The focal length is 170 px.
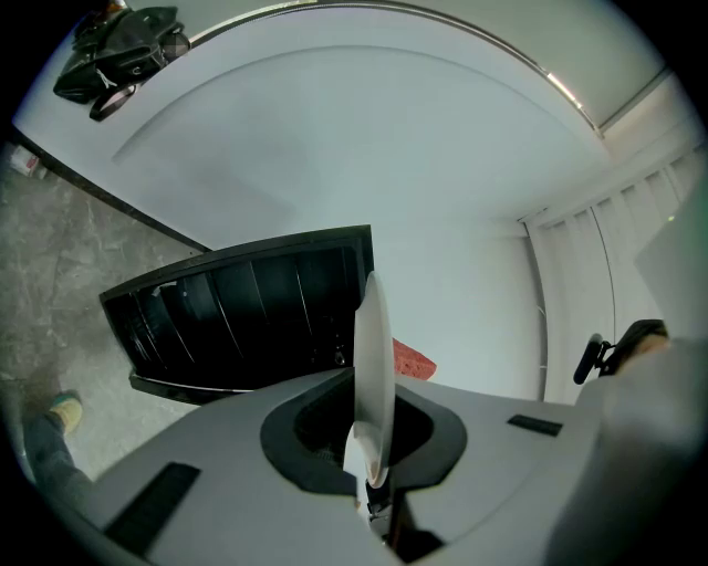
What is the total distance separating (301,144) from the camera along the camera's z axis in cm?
43.9

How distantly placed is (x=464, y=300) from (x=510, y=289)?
1.861 feet

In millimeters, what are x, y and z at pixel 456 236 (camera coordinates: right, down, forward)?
(751, -362, 1138)

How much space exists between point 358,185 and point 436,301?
904 mm

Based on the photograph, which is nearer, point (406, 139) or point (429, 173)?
point (406, 139)

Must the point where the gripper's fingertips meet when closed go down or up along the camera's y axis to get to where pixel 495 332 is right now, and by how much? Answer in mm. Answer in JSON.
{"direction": "down", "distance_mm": 353}

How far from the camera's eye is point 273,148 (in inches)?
16.83

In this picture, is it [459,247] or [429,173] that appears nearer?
[429,173]

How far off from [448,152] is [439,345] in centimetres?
115.4

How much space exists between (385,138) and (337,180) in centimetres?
25.9

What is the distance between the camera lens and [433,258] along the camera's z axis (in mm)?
1121

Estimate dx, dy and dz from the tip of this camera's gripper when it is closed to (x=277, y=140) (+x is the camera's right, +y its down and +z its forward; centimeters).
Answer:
(-26.3, -50.6, 29.3)

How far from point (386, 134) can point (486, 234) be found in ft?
4.01

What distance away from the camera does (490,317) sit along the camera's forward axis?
1138 millimetres

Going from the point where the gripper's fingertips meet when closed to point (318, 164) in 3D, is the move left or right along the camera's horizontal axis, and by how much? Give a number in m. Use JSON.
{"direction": "left", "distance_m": 0.156}

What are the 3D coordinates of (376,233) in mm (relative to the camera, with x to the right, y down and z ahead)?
(126, -329, 1073)

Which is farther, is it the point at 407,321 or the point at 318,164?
the point at 407,321

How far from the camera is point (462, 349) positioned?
3.579 feet

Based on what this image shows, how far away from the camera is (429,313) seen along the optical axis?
43.65 inches

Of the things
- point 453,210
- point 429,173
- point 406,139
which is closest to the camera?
point 406,139

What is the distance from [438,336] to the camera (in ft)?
3.59

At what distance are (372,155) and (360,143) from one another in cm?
7.6

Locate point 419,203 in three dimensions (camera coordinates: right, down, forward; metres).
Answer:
(0.366, -0.469, 0.895)

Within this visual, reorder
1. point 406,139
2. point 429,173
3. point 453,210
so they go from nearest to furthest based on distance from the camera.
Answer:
1. point 406,139
2. point 429,173
3. point 453,210

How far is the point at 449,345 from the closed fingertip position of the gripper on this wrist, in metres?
1.25

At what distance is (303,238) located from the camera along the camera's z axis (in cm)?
28.7

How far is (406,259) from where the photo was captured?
1.10 meters
